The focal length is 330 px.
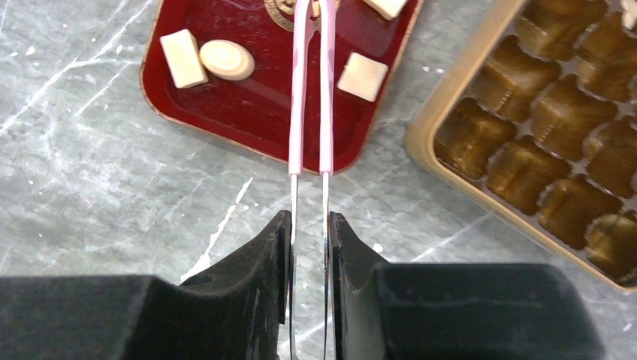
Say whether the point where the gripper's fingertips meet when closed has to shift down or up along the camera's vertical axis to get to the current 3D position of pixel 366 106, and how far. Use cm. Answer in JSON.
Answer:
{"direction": "up", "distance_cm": 7.3}

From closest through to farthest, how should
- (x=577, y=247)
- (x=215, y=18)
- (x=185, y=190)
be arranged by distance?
(x=577, y=247)
(x=215, y=18)
(x=185, y=190)

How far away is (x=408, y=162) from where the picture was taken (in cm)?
25.7

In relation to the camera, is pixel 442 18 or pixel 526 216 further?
pixel 442 18

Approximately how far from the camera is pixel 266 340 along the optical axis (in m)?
0.077

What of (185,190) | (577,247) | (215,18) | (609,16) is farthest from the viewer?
(185,190)

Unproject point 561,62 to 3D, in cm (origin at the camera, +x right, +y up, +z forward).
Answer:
(14.0, 6.9, 19.1)

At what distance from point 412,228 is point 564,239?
0.102 m

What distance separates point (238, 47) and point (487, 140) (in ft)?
0.623

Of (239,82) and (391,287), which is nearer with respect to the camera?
(391,287)

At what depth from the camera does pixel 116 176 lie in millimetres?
260

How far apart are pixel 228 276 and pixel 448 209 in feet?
0.733

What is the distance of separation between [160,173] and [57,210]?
0.305ft

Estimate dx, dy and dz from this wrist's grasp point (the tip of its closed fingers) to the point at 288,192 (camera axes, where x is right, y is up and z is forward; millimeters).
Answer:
(-23, 8, 112)

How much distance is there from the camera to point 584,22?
196 millimetres

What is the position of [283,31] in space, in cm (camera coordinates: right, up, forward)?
(-3.0, 10.9, 24.1)

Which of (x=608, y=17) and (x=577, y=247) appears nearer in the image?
(x=608, y=17)

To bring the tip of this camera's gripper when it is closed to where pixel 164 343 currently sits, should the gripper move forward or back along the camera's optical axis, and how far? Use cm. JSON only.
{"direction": "back", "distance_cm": 11.3}

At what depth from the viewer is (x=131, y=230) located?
0.266 m

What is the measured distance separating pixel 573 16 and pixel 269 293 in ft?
0.819

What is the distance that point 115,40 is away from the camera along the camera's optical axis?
0.244 meters

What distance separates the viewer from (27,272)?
0.272 m

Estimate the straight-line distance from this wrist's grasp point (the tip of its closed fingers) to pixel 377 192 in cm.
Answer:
12.2

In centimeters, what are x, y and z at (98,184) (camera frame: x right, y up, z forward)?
(-18.2, -0.5, 26.1)

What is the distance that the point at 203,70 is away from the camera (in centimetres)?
23.3

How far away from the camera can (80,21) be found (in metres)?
0.242

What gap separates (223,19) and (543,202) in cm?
25.7
